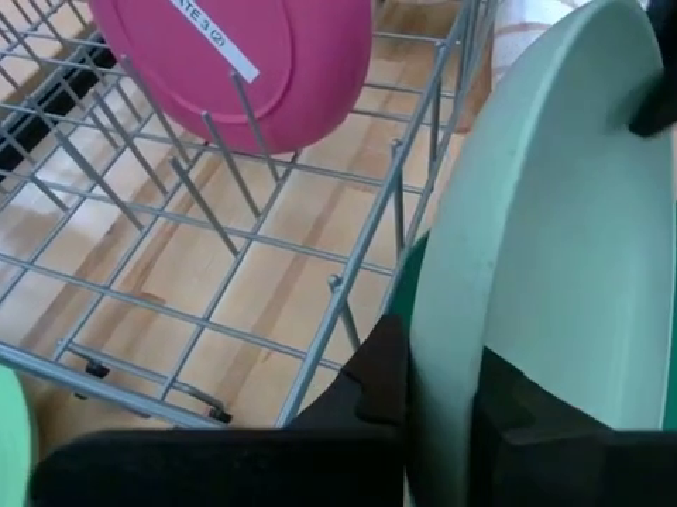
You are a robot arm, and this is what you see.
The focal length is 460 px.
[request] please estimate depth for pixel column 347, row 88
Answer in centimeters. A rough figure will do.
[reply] Depth: 27 centimeters.
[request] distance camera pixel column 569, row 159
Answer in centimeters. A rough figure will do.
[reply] Estimated at 15 centimeters.
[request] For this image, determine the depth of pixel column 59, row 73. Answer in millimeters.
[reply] It's 485 millimeters away.
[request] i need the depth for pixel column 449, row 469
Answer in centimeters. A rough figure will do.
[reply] Estimated at 7 centimeters.
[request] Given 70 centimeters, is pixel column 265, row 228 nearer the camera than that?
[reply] yep
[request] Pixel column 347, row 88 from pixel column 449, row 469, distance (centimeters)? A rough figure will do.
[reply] Just about 24 centimeters.
